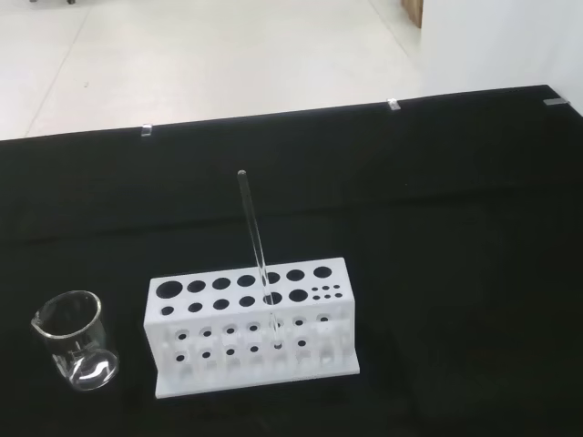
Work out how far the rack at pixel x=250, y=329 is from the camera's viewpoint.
About 0.629 m from the camera.
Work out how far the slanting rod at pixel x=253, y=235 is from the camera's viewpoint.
About 0.566 m from the camera.
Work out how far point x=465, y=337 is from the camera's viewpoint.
About 0.669 m from the camera.
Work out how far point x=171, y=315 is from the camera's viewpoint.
About 0.601 m from the camera.
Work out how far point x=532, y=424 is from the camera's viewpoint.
About 0.577 m from the camera.
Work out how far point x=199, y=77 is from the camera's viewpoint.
About 2.977 m from the camera.
